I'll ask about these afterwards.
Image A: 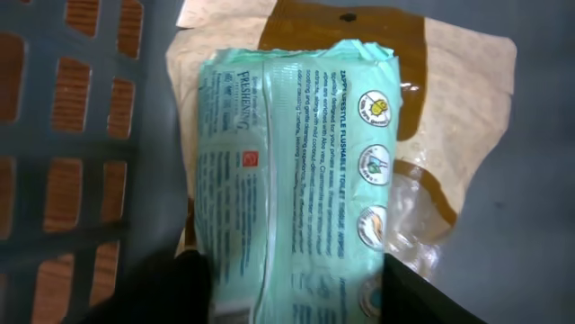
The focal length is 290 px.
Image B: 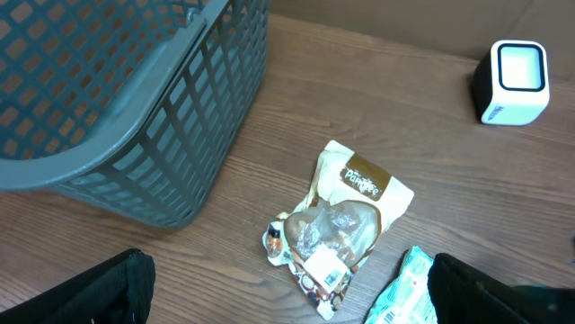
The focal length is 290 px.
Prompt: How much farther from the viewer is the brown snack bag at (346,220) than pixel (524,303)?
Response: The distance from the camera to the brown snack bag at (346,220) exceeds that to pixel (524,303) by 34.5 cm.

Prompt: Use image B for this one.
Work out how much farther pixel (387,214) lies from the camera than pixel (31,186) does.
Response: How much farther pixel (387,214) is than pixel (31,186) from the camera: 24.0 cm.

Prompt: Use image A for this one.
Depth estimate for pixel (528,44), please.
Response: Seen from the camera, pixel (528,44) lies at a depth of 13.0 cm.

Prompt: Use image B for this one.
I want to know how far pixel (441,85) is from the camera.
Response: Seen from the camera, pixel (441,85) lies at a depth of 56.4 cm.

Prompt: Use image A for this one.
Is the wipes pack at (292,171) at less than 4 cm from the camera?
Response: no

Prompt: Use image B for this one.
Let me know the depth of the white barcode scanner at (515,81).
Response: The distance from the camera to the white barcode scanner at (515,81) is 47.5 cm.

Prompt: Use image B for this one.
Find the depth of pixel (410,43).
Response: The estimated depth of pixel (410,43) from the camera is 62.4 cm.

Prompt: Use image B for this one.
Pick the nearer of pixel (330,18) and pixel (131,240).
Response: The nearer to the camera, of pixel (330,18) and pixel (131,240), is pixel (131,240).

